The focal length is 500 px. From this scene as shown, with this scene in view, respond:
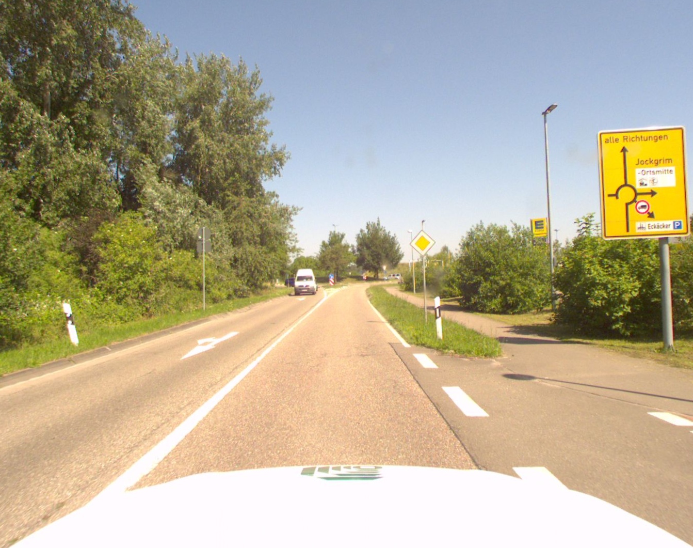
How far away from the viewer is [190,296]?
85.8 feet

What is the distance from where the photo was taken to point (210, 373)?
26.3ft

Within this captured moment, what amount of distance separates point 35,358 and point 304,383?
506cm

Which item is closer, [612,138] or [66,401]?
[66,401]

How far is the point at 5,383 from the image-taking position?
7.35 meters

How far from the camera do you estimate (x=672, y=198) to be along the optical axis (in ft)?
33.8

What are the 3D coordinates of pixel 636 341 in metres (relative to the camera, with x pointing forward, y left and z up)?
(11.96, -6.80, -1.57)

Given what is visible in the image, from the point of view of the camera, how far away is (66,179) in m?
31.3

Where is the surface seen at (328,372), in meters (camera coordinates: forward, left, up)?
(7.94, 0.30, -1.54)

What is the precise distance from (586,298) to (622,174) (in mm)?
3556

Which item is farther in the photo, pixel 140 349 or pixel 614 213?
pixel 140 349

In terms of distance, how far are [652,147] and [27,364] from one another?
12388mm

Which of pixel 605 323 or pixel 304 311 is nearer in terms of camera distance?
pixel 605 323

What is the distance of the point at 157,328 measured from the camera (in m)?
14.0

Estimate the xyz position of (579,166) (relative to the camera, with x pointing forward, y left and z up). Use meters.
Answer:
(10.62, -4.85, 2.22)

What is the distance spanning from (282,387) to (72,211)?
2628 centimetres

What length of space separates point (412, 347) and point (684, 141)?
685 cm

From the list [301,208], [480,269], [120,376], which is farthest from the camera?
[301,208]

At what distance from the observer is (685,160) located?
33.7ft

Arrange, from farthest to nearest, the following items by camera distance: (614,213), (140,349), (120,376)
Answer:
(140,349)
(614,213)
(120,376)

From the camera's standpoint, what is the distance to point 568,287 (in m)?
13.4

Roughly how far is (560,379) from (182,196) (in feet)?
112

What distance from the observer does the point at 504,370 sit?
8015 mm
